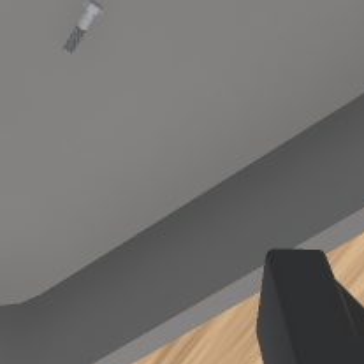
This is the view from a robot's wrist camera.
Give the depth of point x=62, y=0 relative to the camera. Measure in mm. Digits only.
246
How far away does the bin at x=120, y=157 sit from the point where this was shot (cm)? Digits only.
28
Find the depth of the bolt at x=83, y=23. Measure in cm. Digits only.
25
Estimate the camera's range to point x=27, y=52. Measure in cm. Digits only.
25
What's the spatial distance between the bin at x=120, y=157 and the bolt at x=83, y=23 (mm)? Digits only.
55
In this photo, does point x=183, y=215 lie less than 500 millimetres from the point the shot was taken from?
yes
